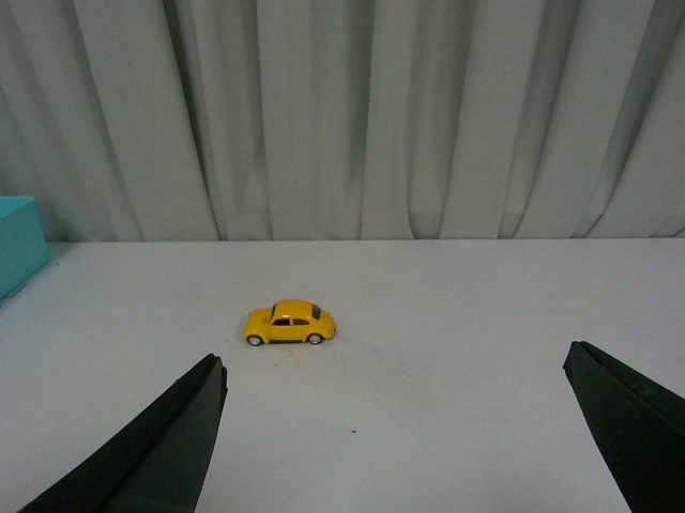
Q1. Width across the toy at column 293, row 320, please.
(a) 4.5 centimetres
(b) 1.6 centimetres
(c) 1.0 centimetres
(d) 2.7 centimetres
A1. (a)

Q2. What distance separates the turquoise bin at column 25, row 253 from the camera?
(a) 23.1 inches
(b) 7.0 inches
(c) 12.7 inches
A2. (a)

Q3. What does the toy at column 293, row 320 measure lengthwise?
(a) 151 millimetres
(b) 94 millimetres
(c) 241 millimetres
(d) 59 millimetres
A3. (b)

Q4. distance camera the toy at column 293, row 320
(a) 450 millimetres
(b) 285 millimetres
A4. (a)

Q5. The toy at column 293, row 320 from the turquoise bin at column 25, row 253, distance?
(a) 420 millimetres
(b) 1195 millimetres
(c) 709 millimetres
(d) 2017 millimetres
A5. (a)

